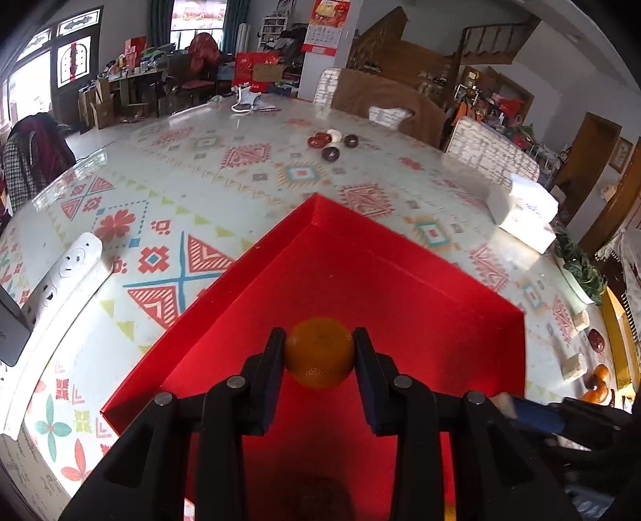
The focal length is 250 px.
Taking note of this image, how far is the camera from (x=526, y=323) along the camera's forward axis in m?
0.215

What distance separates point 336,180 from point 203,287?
0.219m

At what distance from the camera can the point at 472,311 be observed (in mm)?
204

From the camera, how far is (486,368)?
0.549 ft

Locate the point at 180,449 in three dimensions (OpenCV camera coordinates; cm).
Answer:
(-4.6, 5.9, 5.5)

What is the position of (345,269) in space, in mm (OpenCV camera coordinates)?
(21, -1, 207)

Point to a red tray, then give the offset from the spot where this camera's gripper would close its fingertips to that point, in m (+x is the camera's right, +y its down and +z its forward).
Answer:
(421, 288), offset (0.092, -0.018, 0.080)

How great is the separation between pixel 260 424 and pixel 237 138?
0.413 metres

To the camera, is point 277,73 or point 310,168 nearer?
point 310,168

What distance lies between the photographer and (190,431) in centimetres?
6.6

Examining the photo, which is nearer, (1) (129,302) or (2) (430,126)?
(1) (129,302)

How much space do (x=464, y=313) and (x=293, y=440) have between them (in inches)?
7.21

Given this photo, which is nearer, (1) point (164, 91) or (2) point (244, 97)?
(2) point (244, 97)

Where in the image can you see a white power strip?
(68, 272)

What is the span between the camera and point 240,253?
20.2cm

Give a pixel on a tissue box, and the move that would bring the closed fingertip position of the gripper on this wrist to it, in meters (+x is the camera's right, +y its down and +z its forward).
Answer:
[525, 212], offset (0.351, -0.133, 0.172)

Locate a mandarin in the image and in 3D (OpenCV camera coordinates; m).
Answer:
[319, 352], at (0.000, 0.036, 0.104)

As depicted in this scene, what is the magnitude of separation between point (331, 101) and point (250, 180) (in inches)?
26.73

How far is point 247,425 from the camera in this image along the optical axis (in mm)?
66

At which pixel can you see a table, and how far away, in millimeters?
(208, 168), 280 millimeters

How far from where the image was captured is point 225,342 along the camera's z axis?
147 millimetres

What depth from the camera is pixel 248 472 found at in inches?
3.89
